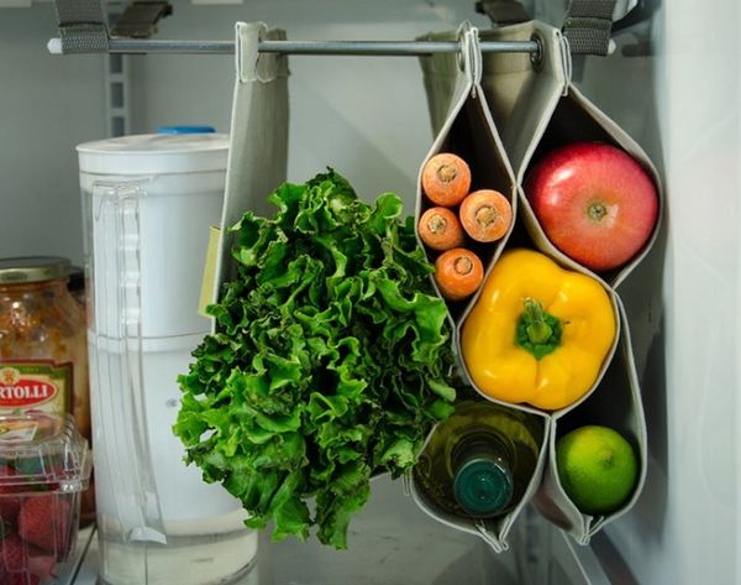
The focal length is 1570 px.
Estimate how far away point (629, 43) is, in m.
1.034
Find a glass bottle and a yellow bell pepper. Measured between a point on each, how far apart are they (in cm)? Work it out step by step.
Glass bottle: at (481, 459), depth: about 95.9 cm
Yellow bell pepper: at (537, 332), depth: about 95.1 cm
Gap across the image: about 8.5 cm
Depth gap = 95.9 - 95.1 = 0.8 cm
Total distance = sqrt(gap across the image^2 + depth gap^2) = sqrt(8.5^2 + 0.8^2) = 8.5 cm
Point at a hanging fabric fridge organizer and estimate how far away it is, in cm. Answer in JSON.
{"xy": [504, 166], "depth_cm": 95.9}
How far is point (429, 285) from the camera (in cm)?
95.3
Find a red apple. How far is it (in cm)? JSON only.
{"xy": [593, 203], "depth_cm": 96.0}
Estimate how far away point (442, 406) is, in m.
0.943
